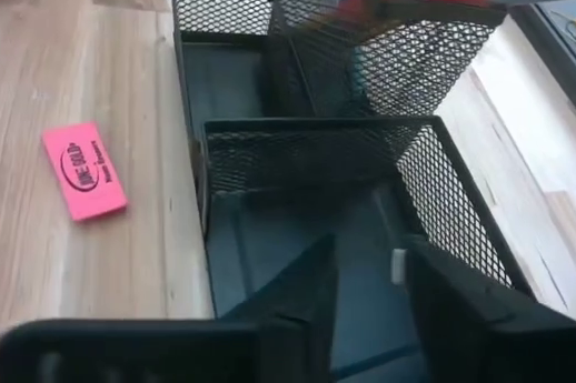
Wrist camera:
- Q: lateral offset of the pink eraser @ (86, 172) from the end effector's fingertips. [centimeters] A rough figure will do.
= left by 12
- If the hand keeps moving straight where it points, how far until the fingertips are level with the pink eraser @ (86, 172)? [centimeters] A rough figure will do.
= 4
